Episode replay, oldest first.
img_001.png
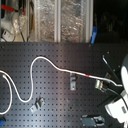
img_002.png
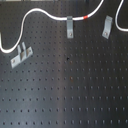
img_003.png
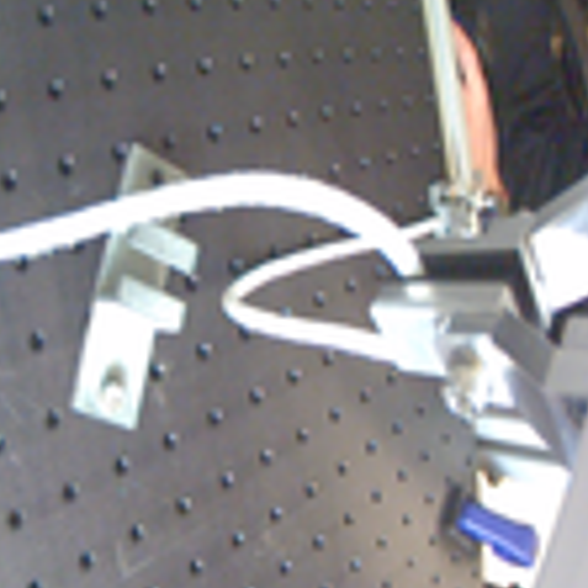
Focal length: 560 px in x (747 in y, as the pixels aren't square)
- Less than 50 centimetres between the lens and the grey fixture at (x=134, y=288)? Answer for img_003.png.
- Yes.
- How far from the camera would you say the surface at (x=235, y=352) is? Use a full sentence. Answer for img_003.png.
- Looking through the camera, the surface at (x=235, y=352) is about 27.0 centimetres away.
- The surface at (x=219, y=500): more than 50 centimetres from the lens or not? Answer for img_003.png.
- No.
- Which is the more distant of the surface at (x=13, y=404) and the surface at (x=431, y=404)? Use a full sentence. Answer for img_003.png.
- Between the surface at (x=13, y=404) and the surface at (x=431, y=404), the greater distance from the camera belongs to the surface at (x=431, y=404).
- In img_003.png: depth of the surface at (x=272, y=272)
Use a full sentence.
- The distance from the camera to the surface at (x=272, y=272) is 27.6 centimetres.
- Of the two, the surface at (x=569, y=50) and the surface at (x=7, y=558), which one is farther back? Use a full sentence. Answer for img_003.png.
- Between the surface at (x=569, y=50) and the surface at (x=7, y=558), the more distant from the lens is the surface at (x=569, y=50).
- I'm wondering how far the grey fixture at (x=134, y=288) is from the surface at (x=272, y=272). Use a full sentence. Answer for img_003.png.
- The Euclidean distance from the surface at (x=272, y=272) to the grey fixture at (x=134, y=288) measures 8.5 centimetres.
